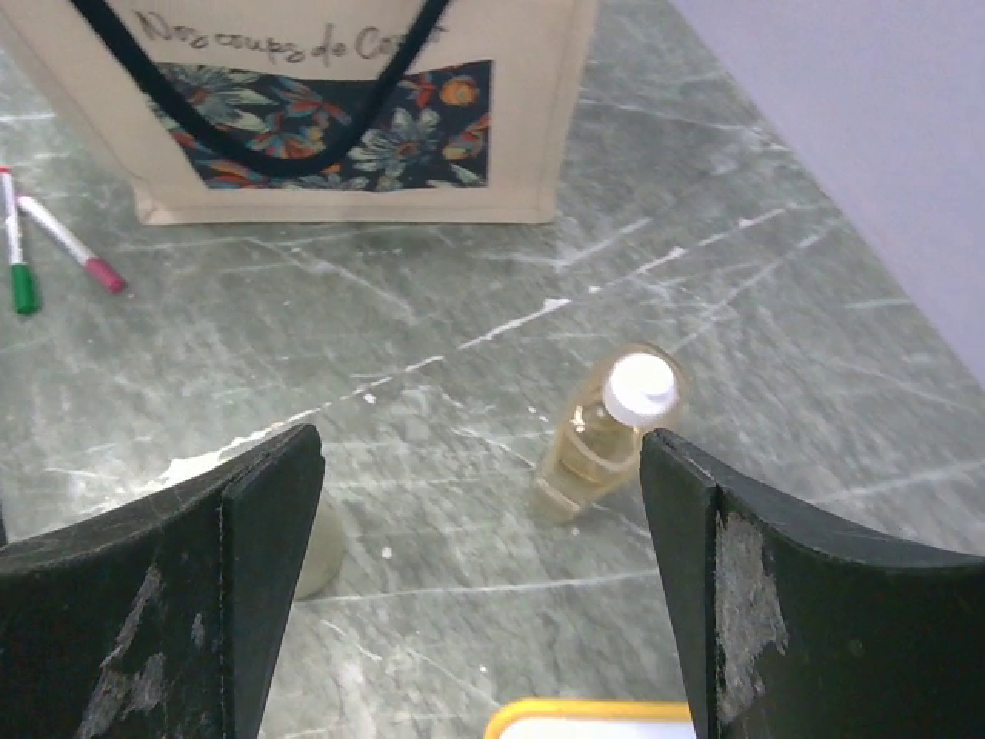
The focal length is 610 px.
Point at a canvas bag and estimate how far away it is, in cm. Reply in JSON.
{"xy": [282, 85], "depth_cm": 37.0}
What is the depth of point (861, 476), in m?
0.455
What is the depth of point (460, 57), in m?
0.374
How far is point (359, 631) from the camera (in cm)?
39.3
